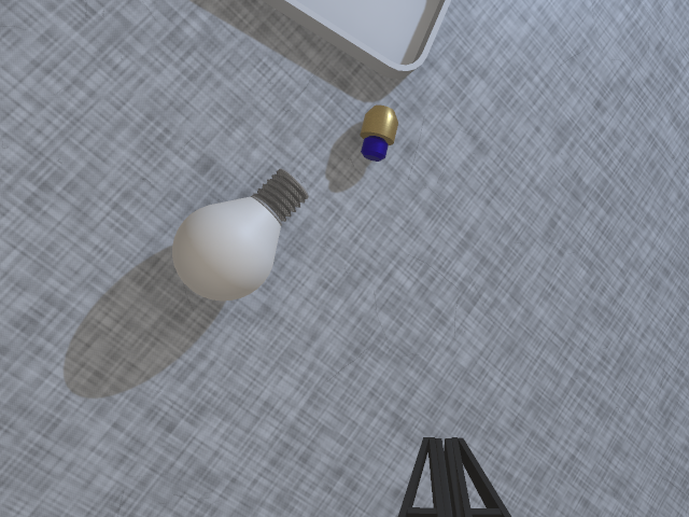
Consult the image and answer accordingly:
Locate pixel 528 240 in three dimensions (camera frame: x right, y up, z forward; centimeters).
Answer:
(14.9, 1.4, 40.9)

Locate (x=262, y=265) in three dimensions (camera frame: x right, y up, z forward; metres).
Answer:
(-0.046, -0.004, 0.297)

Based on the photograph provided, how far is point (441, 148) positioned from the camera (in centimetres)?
38.6

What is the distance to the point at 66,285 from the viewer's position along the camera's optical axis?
31.3 cm

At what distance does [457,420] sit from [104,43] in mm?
346

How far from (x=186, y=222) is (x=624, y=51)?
401 mm

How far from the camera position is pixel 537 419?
41.1cm

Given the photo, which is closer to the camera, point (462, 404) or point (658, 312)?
point (462, 404)

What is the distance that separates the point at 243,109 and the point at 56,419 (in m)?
0.216

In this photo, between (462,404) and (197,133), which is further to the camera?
(462,404)

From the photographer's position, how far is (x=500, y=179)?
1.317 feet

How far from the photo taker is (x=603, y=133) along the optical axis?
17.05 inches

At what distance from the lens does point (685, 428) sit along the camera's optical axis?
18.16 inches

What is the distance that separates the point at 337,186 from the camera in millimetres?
362

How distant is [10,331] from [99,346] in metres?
0.045

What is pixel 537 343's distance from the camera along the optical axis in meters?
0.412

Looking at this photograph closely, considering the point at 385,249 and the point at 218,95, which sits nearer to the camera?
the point at 218,95
